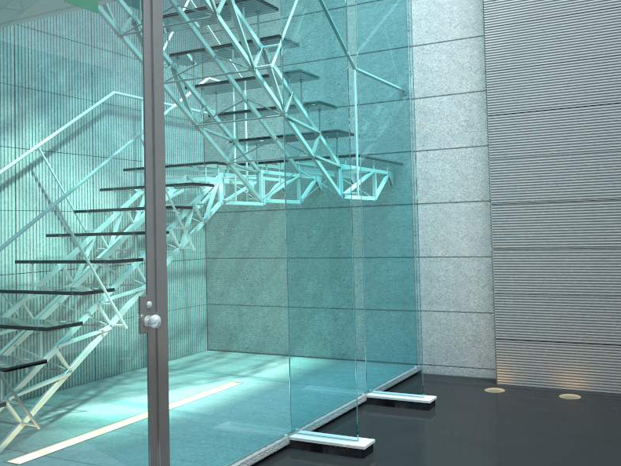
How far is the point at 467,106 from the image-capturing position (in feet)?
16.6

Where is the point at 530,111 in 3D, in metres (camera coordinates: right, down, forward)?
(1.50, -0.83, 4.68)

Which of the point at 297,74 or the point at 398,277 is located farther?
the point at 398,277

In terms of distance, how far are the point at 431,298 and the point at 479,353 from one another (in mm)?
523

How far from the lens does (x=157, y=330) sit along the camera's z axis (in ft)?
9.01

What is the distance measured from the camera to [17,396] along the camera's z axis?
7.22 feet

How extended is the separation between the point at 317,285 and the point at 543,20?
99.8 inches

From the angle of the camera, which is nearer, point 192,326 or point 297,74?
point 192,326

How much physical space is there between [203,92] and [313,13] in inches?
33.8

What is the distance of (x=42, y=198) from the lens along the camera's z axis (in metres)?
2.28

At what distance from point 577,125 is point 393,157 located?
128cm

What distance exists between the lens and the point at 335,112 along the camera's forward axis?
11.4 feet

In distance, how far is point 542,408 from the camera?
4.16 meters

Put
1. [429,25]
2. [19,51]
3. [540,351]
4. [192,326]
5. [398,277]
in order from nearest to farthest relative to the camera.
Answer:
1. [19,51]
2. [192,326]
3. [398,277]
4. [540,351]
5. [429,25]

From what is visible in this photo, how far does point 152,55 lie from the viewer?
2.74 meters

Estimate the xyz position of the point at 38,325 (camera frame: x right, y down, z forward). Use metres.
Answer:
(-0.87, 0.30, 2.27)

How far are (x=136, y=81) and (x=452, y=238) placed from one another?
3.07 meters

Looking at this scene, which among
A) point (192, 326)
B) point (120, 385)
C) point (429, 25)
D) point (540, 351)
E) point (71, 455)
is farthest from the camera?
point (429, 25)

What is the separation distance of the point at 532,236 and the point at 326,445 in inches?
84.0

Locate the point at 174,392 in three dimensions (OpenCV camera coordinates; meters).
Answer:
(-0.54, 0.64, 2.84)

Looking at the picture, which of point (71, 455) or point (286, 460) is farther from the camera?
point (286, 460)

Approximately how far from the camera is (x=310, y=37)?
3.53 m

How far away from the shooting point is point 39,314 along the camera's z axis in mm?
2273
